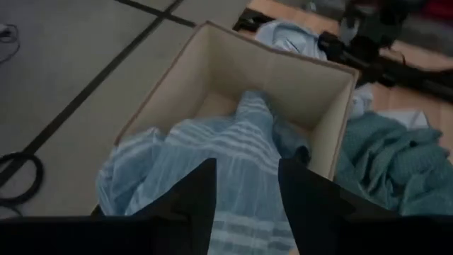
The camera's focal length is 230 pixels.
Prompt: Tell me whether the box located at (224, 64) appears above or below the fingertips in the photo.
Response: The box located at (224, 64) appears above the fingertips in the photo.

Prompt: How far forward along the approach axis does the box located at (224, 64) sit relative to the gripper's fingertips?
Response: Still 39.7 centimeters.

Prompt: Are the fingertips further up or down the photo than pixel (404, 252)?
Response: In the photo, the fingertips appear further up.

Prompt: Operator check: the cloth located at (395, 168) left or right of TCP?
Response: Confirmed: right.

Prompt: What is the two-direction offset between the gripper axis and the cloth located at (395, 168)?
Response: It's 30.2 centimeters to the right and 15.8 centimeters down in the gripper's frame.

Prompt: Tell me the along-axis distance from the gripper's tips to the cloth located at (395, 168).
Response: The cloth located at (395, 168): 27.9 centimeters.

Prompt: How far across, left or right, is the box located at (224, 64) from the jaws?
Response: My estimate is 2.0 centimeters to the left.

